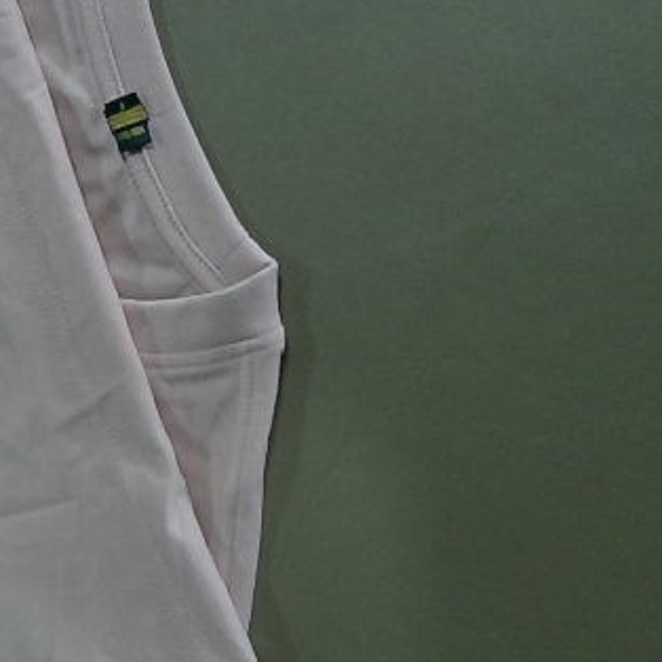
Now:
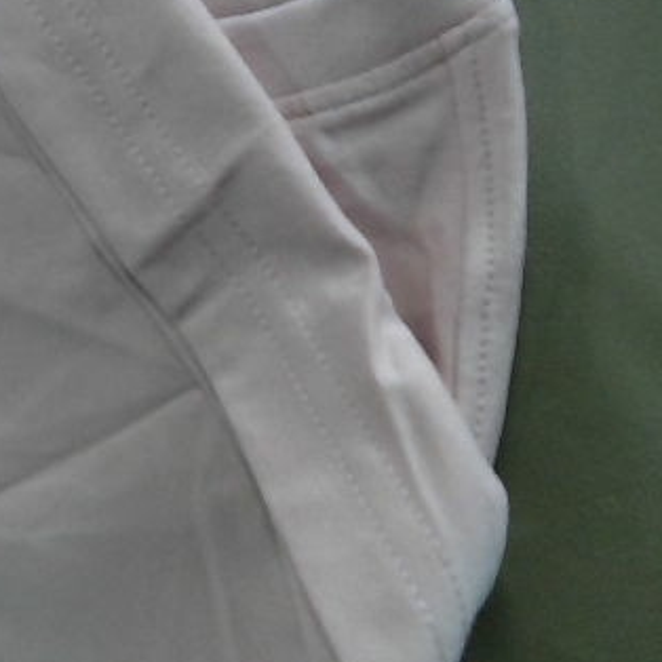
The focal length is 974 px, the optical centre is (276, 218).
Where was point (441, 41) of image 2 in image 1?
[237, 345]
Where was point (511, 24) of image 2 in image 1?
[277, 346]
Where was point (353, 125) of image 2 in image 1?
[182, 379]
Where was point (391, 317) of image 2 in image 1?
[183, 496]
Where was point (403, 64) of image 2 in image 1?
[217, 352]
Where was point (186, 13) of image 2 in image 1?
[105, 297]
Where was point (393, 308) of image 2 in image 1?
[186, 490]
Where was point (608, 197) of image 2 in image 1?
[313, 460]
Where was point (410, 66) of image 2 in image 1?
[220, 355]
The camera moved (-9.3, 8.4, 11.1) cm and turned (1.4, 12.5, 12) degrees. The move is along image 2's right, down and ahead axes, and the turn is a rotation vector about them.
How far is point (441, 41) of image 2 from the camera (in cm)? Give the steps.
In image 1: (237, 345)
Lens distortion: small
Corrected for the turn = (237, 345) rotated by (-1.4, -12.5, -12) degrees = (51, 402)
Disparity in x = 51 - 441 = -390 px
Pixels from centre = 51 - 276 = -225 px
Depth = (focal length · move right - pixels from centre · move ahead) / disparity = (974 · (-9.3) - (-225) · 11.1) / (-390) = (-9058.2 - (-2497.5)) / (-390) = -6560.7 / (-390) = 16.8 cm
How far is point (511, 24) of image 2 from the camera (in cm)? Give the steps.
In image 1: (277, 346)
Lens distortion: small
Corrected for the turn = (277, 346) rotated by (-1.4, -12.5, -12) degrees = (93, 393)
Disparity in x = 93 - 511 = -418 px
Pixels from centre = 93 - 276 = -183 px
Depth = (focal length · move right - pixels from centre · move ahead) / disparity = (974 · (-9.3) - (-183) · 11.1) / (-418) = (-9058.2 - (-2031.3)) / (-418) = -7026.9 / (-418) = 16.8 cm
